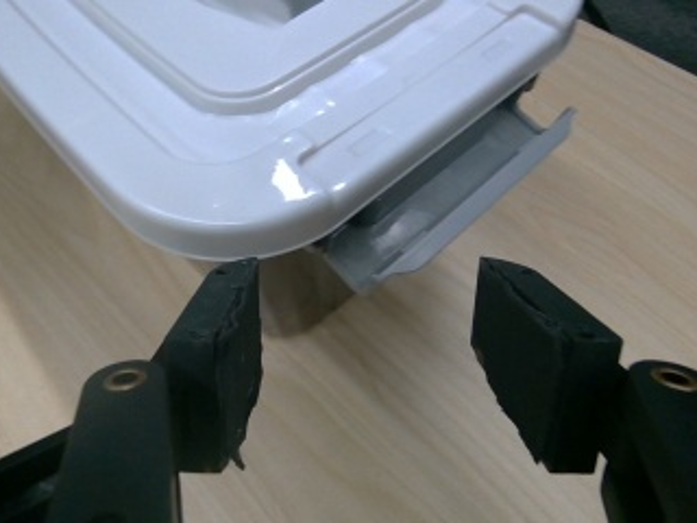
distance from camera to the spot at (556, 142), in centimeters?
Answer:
14.9 centimeters
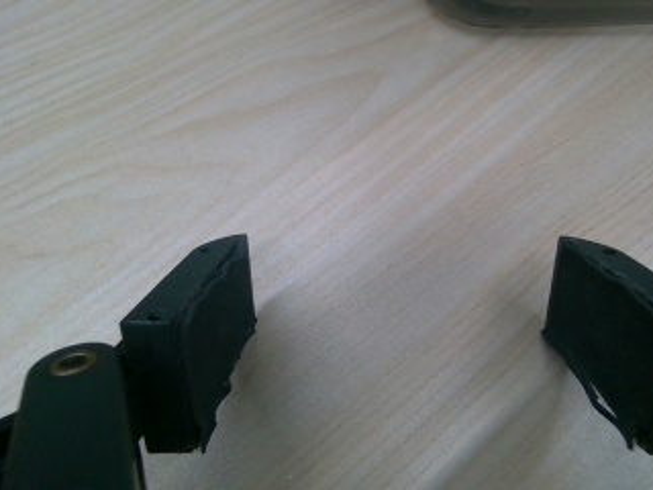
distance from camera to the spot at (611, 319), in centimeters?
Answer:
6.7 centimeters
